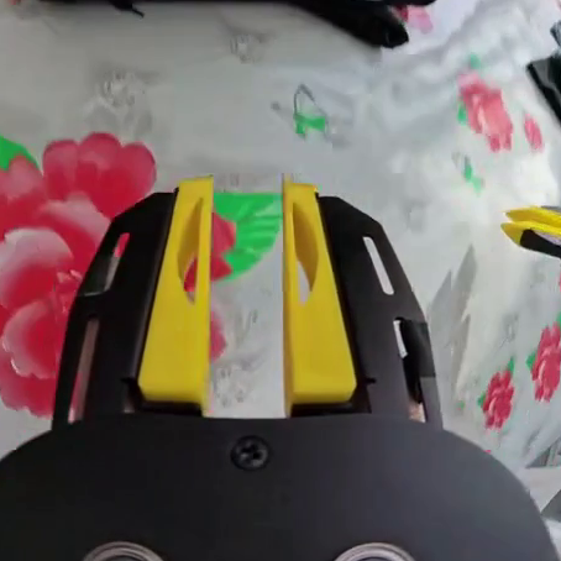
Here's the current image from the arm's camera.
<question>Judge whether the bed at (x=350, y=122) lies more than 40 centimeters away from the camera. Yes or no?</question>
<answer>no</answer>
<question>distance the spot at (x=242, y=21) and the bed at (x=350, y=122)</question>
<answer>13.4 centimeters</answer>
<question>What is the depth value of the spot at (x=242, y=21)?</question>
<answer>23.9 centimeters</answer>
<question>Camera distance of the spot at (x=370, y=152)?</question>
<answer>29.6 centimeters</answer>
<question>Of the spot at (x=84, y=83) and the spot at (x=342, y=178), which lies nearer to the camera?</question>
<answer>the spot at (x=84, y=83)</answer>
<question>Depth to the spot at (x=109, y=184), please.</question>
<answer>20.1 centimeters</answer>
